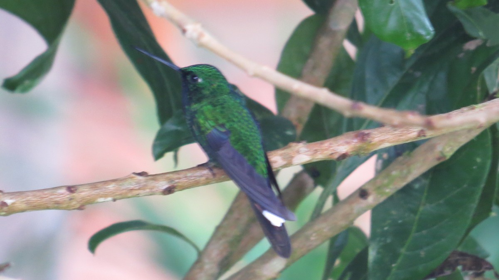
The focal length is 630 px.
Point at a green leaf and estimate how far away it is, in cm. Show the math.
Location: (131, 227)
Edges: (90, 237), (190, 239)
Size in pixels = √((190 - 90)² + (239 - 237)²) = 100 px
Real size ≈ 4.3 cm
Distance = focal length × real size / size in pixels = 630 × 4.3 / 100 = 27.1 cm
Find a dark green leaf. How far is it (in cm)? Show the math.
Location: (262, 114)
Edges: (155, 136), (293, 125)
Size in pixels = √((293 - 155)² + (136 - 125)²) = 138 px
Real size ≈ 5.8 cm
Distance = focal length × real size / size in pixels = 630 × 5.8 / 138 = 26.5 cm
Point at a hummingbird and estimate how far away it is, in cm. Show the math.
Location: (233, 144)
Edges: (136, 47), (290, 253)
Size in pixels = √((290 - 136)² + (253 - 47)²) = 257 px
Real size ≈ 10.2 cm
Distance = focal length × real size / size in pixels = 630 × 10.2 / 257 = 25.0 cm
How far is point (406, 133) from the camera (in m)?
0.205
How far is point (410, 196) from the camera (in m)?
0.249
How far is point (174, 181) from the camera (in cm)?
20.7
